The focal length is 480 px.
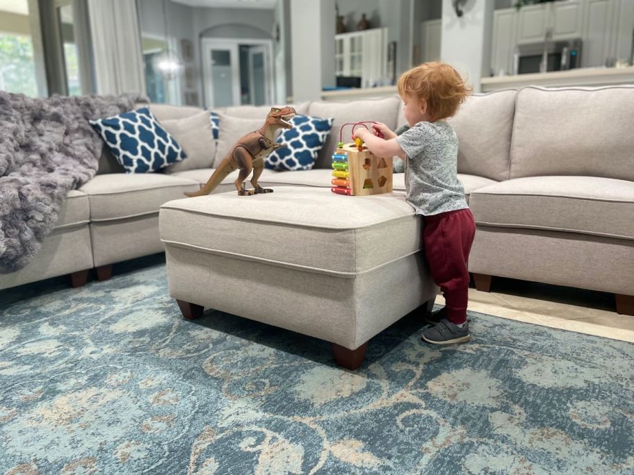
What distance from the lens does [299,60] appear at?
5.46 metres

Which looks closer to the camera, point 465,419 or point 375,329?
point 465,419

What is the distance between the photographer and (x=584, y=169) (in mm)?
2080

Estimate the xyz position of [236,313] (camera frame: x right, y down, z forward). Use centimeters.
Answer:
(-26, 25, 157)

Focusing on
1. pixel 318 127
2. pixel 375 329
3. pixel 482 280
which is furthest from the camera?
pixel 318 127

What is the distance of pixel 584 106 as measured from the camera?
208 centimetres

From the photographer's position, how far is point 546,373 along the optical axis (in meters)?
1.32

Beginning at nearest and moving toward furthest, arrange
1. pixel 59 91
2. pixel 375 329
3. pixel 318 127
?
1. pixel 375 329
2. pixel 318 127
3. pixel 59 91

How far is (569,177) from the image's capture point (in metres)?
2.03

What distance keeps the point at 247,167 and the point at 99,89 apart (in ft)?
16.9

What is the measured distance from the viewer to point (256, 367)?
1378mm

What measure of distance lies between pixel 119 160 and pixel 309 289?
1837 mm

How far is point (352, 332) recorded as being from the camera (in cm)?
129

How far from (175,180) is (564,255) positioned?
1884 millimetres

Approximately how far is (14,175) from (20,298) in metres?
0.54

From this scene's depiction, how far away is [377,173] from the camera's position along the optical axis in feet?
5.50

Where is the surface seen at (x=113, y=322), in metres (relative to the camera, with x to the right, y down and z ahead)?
(-0.75, 0.31, 1.75)

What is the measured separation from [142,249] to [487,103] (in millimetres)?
1862

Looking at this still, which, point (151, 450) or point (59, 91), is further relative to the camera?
point (59, 91)

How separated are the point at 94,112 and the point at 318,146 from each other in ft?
4.22

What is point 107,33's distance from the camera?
5855 millimetres

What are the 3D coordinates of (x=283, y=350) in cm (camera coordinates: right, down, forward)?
(-10, 35, 148)

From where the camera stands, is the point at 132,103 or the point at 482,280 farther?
the point at 132,103
